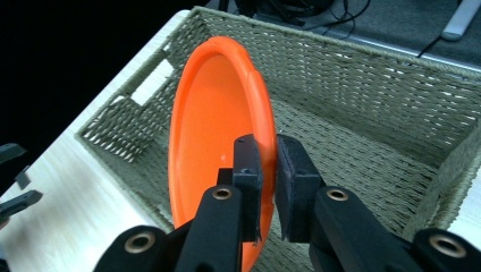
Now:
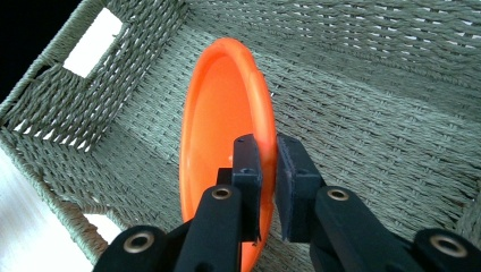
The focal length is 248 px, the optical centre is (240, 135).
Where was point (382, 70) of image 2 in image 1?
[361, 121]
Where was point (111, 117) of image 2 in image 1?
[152, 137]
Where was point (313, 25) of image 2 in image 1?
[314, 85]
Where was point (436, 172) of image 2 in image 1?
[393, 194]
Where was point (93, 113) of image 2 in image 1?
[140, 133]
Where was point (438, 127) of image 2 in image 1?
[396, 163]
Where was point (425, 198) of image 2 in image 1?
[385, 212]
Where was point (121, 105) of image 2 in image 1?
[161, 128]
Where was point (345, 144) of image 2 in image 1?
[332, 171]
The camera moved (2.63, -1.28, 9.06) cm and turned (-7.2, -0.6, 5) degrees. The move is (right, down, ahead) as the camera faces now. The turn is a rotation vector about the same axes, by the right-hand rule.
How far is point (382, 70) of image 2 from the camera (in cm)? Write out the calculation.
Same point in image 1: (361, 121)
Lens distortion: small
With the camera's turn undone = (361, 121) rotated by (7.2, 0.6, -5) degrees = (363, 78)
Shift in x = 363 - 382 = -19 px
Pixels from centre = 363 - 240 = 123 px
Depth = (focal length * move right - pixels from centre * move ahead) / shift = (248 * 2.63 - 123 * 9.06) / (-19) = (652.24 - 1114.38) / (-19) = -462.14 / (-19) = 24.3 cm
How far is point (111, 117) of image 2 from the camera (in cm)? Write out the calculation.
Same point in image 1: (152, 137)
Lens distortion: small
With the camera's turn undone = (152, 137) rotated by (7.2, 0.6, -5) degrees = (154, 113)
Shift in x = 154 - 111 = 43 px
Pixels from centre = 154 - 240 = -86 px
Depth = (focal length * move right - pixels from centre * move ahead) / shift = (248 * 2.63 - (-86) * 9.06) / 43 = (652.24 - (-779.16)) / 43 = 1431.4 / 43 = 33.3 cm
